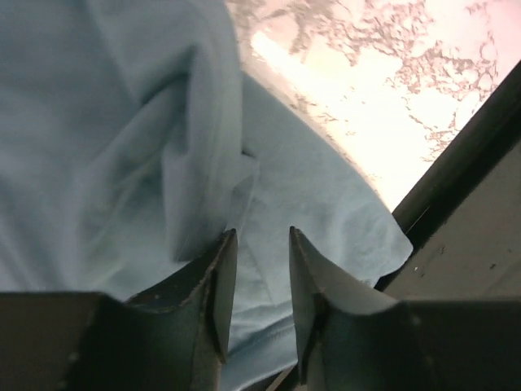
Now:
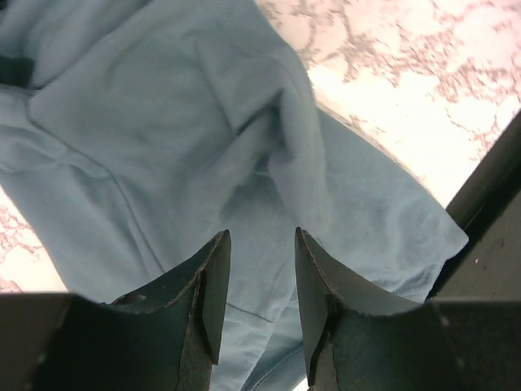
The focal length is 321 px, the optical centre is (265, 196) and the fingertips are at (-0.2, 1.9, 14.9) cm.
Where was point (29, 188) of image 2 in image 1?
out of view
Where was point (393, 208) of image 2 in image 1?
[338, 214]
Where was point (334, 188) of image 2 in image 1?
[270, 188]
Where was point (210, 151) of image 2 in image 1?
[101, 129]
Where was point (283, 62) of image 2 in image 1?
[204, 9]
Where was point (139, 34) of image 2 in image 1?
out of view
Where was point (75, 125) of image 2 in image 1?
out of view
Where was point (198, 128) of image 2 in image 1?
[81, 92]
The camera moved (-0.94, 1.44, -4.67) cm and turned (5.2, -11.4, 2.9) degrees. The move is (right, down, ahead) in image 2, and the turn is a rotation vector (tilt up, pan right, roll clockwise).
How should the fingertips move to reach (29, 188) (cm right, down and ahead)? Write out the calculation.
Match in image 1: out of view, so can't triangulate
Depth by eye: about 20.3 cm
Right of the camera: about -15.1 cm
Down from the camera: about -0.5 cm
From the fingertips = (right, down, depth) - fingertips = (-15.1, -0.5, 20.3) - (-0.2, 1.9, 14.9) = (-14.9, -2.4, 5.4) cm
Between the fingers? no
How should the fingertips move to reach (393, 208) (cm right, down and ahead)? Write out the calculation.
Match in image 1: (338, 214)
Lens distortion: small
With the camera's turn undone = (338, 214) rotated by (-5.2, 11.4, -2.9) degrees = (412, 240)
Disparity in y = 240 - 208 = 32 px
Pixels from centre = 240 - 196 = 44 px
Depth = (focal length * move down - pixels from centre * move ahead) / disparity = (321 * 1.44 - 44 * (-4.67)) / 32 = (462.24 - (-205.48)) / 32 = 667.72 / 32 = 20.9 cm
Right of the camera = (x - centre x) * depth / focal length = (393 - 265) * 20.9 / 321 = 8.3 cm
Down from the camera = (y - centre y) * depth / focal length = (208 - 196) * 20.9 / 321 = 0.8 cm
From the fingertips = (right, down, depth) - fingertips = (8.3, 0.8, 20.9) - (-0.2, 1.9, 14.9) = (8.5, -1.1, 6.0) cm
Between the fingers? no
